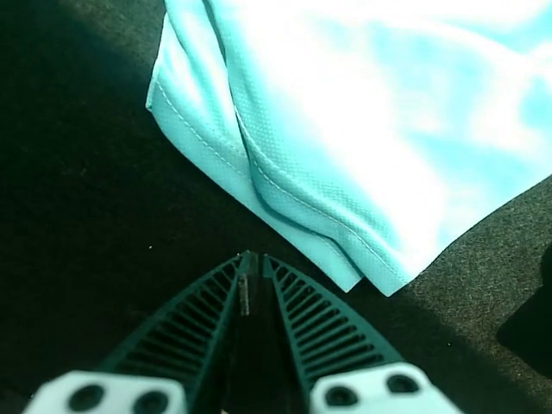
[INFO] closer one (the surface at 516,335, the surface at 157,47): the surface at 157,47
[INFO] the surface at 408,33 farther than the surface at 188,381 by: 6.0 cm
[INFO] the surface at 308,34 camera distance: 13.9 cm
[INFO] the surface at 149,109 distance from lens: 15.0 cm
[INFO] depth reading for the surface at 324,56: 14.2 cm
